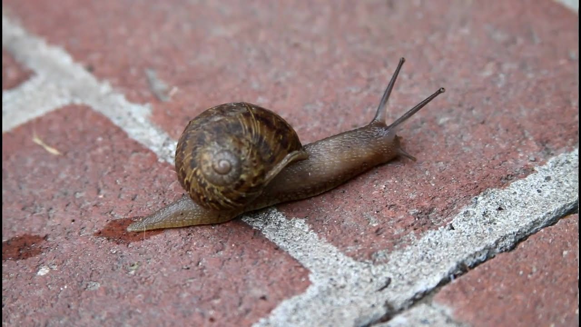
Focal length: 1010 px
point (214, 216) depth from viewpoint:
23 cm
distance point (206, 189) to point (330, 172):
3 cm
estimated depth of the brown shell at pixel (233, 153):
23 cm
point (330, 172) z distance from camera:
24 cm
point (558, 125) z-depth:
25 cm
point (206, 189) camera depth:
23 cm
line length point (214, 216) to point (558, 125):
9 cm
